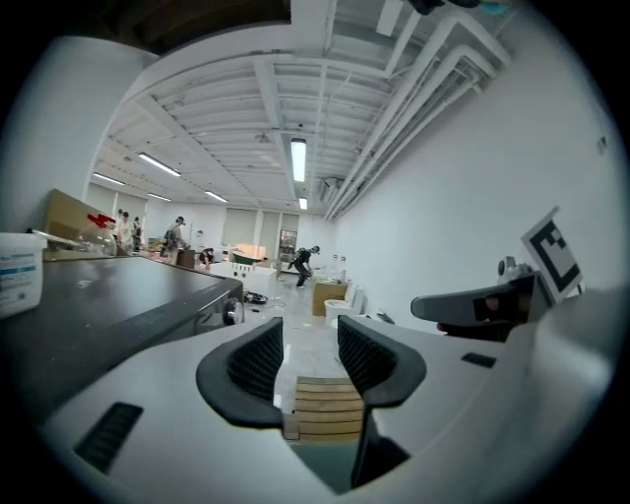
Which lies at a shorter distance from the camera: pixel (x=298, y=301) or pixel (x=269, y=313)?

Pixel (x=269, y=313).

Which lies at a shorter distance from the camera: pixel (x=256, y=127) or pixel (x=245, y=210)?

Pixel (x=256, y=127).

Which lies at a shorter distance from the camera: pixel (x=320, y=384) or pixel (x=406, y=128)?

Pixel (x=320, y=384).

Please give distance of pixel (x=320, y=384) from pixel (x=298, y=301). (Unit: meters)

2.24 m.

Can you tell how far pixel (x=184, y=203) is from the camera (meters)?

4.27 m.

